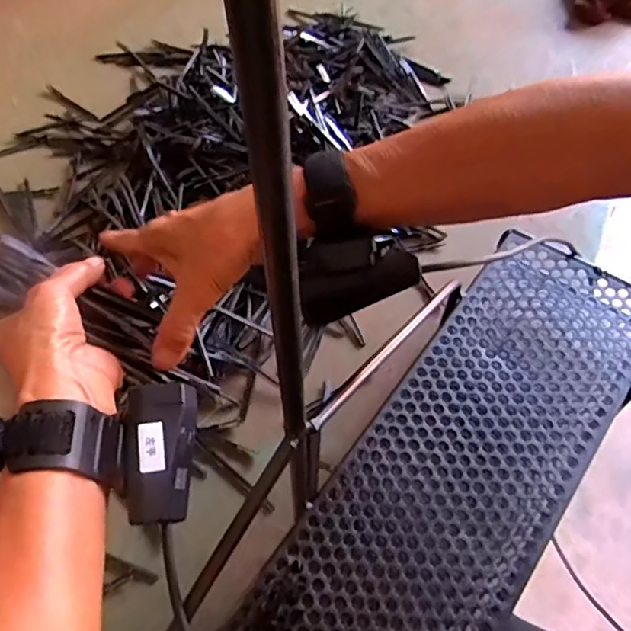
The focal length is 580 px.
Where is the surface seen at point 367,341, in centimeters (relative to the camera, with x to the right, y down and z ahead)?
(5.0, 2.4, 56.0)

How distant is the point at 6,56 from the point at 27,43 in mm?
36

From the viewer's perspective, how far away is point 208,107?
615 millimetres

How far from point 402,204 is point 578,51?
0.585 meters

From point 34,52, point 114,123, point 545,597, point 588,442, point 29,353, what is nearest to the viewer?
point 29,353

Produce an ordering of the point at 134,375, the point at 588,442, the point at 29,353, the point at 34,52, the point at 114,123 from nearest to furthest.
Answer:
the point at 29,353, the point at 134,375, the point at 588,442, the point at 114,123, the point at 34,52

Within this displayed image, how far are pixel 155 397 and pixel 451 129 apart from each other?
0.678 feet

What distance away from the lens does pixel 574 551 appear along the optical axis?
101.3 cm

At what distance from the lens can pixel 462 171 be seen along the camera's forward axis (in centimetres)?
30.8

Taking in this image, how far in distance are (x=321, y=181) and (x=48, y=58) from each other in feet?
2.109

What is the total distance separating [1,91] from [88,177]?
0.204 metres

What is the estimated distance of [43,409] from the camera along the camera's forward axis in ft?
0.937

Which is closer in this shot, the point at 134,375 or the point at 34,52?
the point at 134,375

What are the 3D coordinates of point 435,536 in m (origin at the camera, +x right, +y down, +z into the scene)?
(0.081, 0.149, 0.396)

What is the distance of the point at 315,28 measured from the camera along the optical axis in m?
0.749

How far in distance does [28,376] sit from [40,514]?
7.5 cm

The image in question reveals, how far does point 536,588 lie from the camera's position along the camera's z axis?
0.977m

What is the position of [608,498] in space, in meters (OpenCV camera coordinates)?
(0.508, 0.318, 1.027)

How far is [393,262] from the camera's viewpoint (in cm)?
33.1

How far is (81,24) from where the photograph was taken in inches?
31.86

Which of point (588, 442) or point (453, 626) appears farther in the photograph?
point (588, 442)

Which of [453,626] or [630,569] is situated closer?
[453,626]

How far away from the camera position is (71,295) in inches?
13.53
